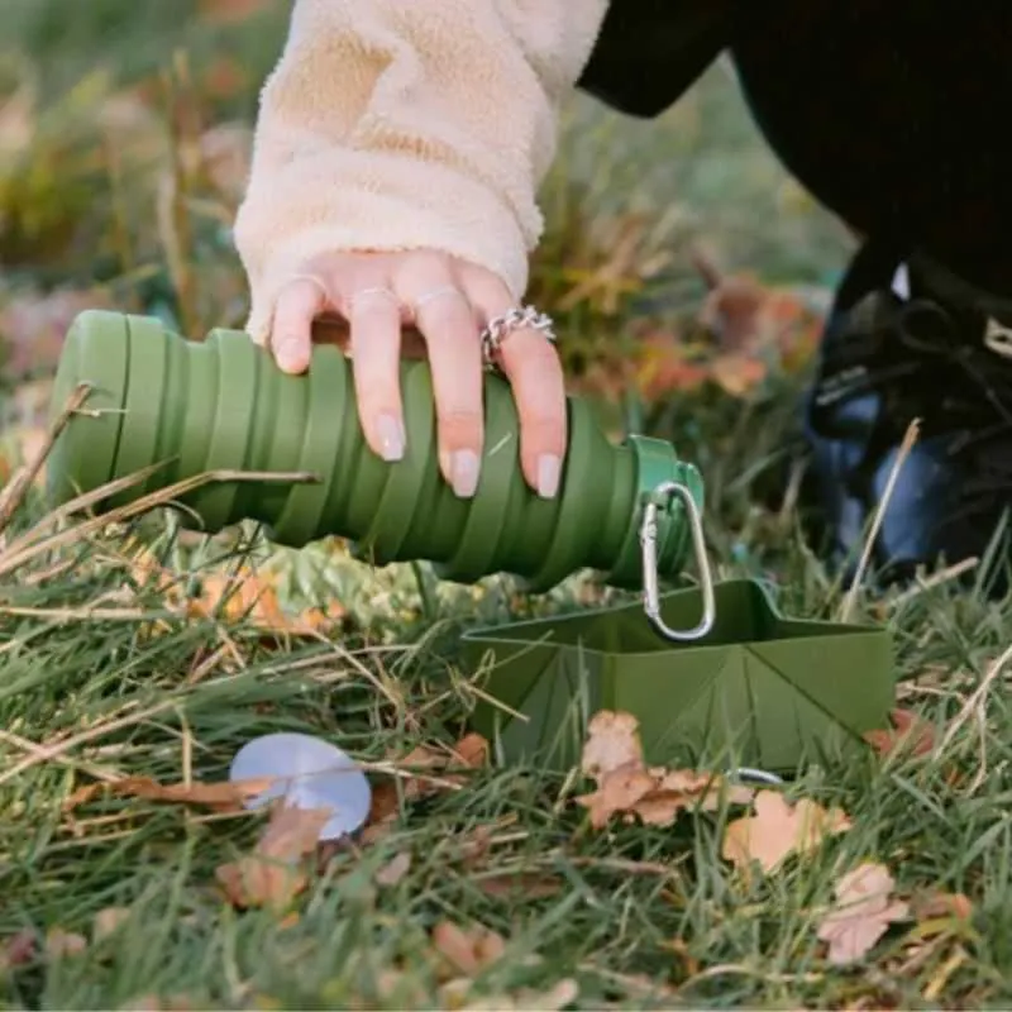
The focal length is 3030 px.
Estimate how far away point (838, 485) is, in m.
1.263
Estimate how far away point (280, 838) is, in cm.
87.2
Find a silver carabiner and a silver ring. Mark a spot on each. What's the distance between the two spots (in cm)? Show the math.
Silver carabiner: pixel (652, 563), depth ~ 94.8 cm
Silver ring: pixel (510, 325), depth ~ 97.0 cm
Difference across the image ~ 8.8 cm
Depth difference = 97.0 - 94.8 = 2.2 cm
Total distance = sqrt(difference across the image**2 + depth difference**2) = sqrt(8.8**2 + 2.2**2) = 9.1 cm
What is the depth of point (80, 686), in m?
0.943
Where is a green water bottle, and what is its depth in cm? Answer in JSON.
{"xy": [351, 477], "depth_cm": 94.5}
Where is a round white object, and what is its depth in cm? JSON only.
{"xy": [306, 778], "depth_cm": 90.9}
